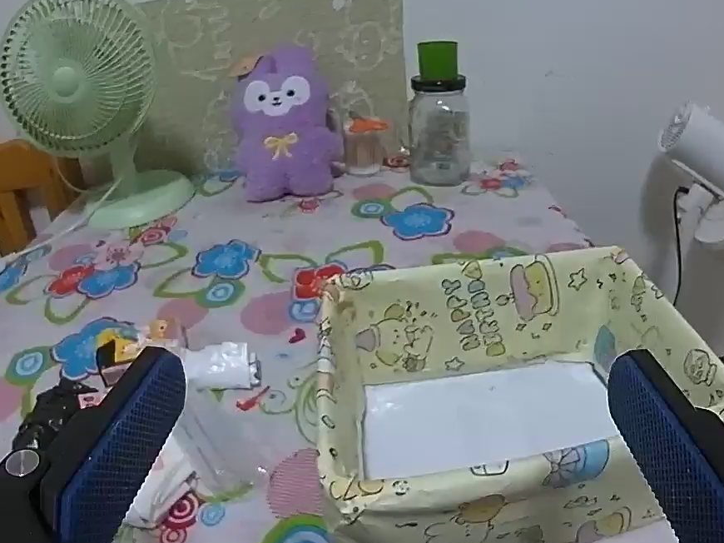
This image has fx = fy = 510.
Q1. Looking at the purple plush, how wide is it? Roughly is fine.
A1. about 13 centimeters

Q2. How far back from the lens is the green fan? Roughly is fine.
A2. about 49 centimeters

